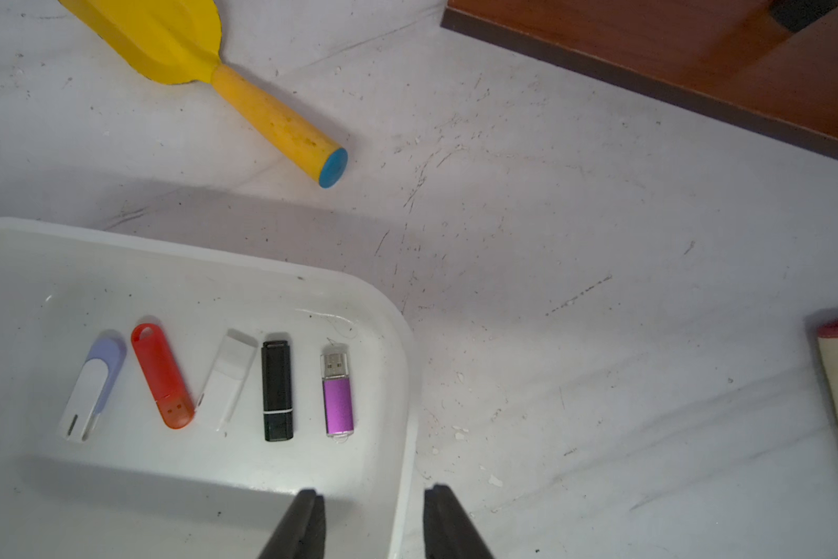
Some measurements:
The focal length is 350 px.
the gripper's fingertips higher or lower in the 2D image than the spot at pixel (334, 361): lower
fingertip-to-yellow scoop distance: 11.6 in
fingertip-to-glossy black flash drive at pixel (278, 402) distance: 5.4 in
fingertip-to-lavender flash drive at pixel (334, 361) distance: 5.3 in
